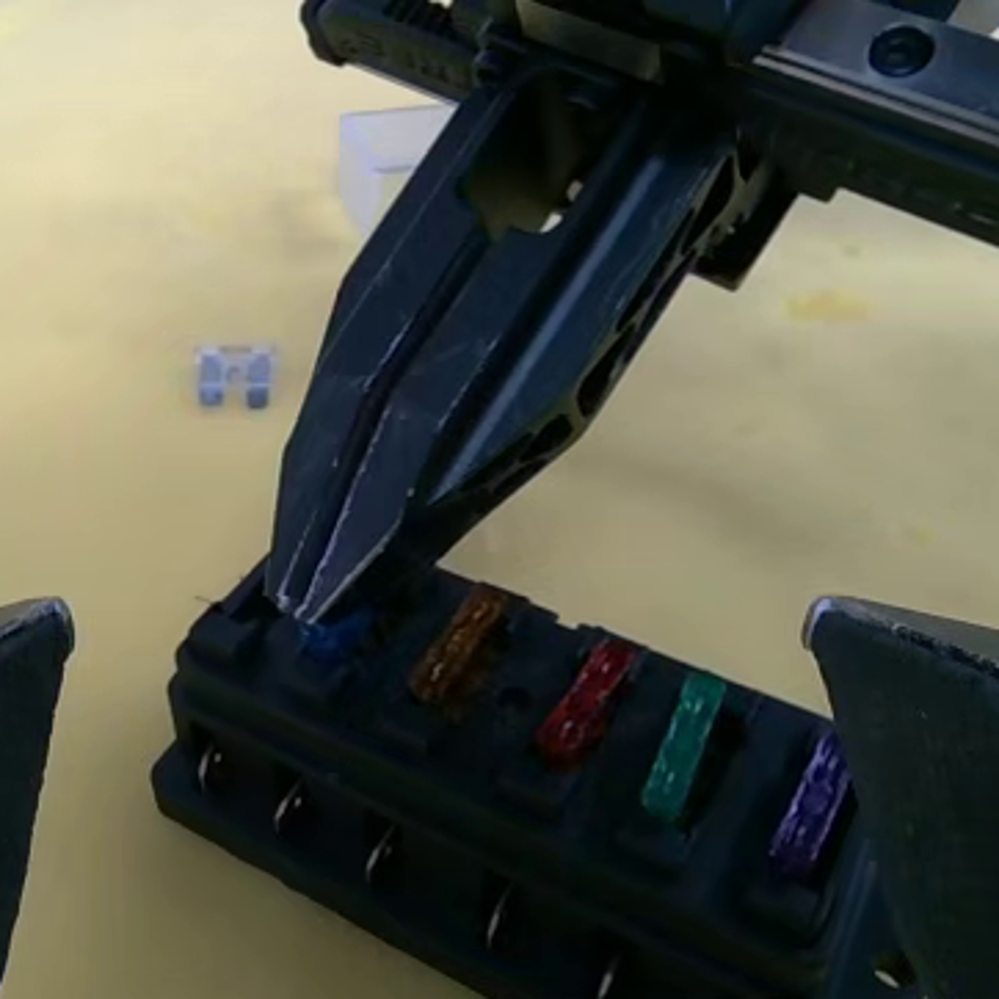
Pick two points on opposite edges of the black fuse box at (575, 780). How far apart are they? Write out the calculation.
Actual size ≈ 4.8 cm
Opposite edges: (464, 980), (647, 652)
Size in pixels = √((647 − 464)² + (980 − 652)²) = 376 px
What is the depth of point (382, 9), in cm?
16.8
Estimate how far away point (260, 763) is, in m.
0.151
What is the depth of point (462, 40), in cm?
16.0
